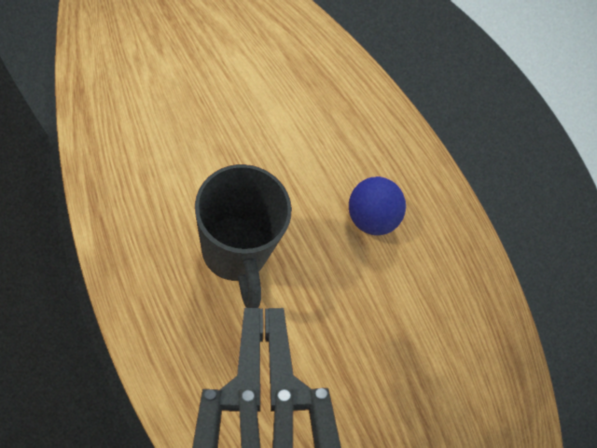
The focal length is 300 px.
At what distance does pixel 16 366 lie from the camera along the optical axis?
14.65 inches

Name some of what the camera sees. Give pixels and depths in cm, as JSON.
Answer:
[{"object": "mug", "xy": [242, 222], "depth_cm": 31.6}, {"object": "ball", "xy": [377, 205], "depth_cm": 30.1}]

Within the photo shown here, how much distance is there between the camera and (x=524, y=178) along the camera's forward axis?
1.879 metres

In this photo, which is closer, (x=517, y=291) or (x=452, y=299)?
(x=452, y=299)

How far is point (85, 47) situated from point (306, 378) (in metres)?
0.605

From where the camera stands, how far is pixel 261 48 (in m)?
0.440

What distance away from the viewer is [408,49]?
2060 mm

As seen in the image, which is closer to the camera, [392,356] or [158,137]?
[392,356]

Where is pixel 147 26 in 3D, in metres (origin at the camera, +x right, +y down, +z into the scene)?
(-0.261, -0.360, 0.407)

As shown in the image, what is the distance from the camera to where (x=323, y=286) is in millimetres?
318

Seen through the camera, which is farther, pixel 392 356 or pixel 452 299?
pixel 452 299

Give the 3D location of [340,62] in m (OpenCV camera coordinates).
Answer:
(0.081, -0.285, 0.474)

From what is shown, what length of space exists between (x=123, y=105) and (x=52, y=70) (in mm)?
1692

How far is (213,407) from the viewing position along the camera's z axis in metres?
0.098

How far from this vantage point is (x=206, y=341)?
26.6 cm

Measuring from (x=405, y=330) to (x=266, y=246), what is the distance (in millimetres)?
219

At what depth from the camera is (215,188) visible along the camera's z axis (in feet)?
0.766

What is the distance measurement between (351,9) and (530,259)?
238.6cm
